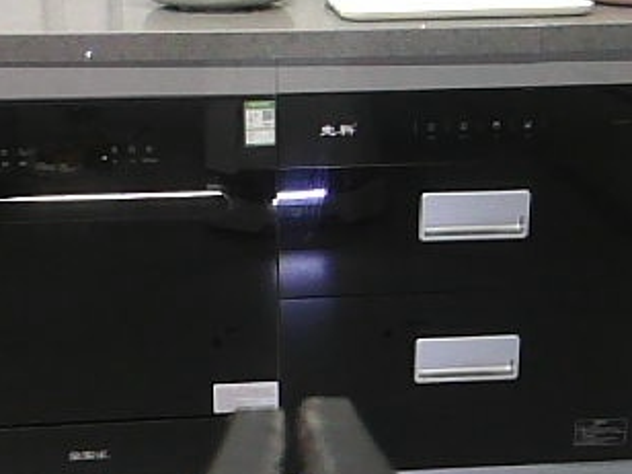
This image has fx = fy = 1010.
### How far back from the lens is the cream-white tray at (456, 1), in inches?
Approximately 62.7in.

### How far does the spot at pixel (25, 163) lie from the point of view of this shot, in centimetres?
Roughly 140.4cm from the viewpoint.

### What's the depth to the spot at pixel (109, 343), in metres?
Looks like 1.511m.

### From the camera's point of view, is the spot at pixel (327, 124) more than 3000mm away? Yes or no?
no

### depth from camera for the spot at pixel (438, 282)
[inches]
Approximately 60.9in.

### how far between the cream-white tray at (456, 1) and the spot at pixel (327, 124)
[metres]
Just about 0.331m.

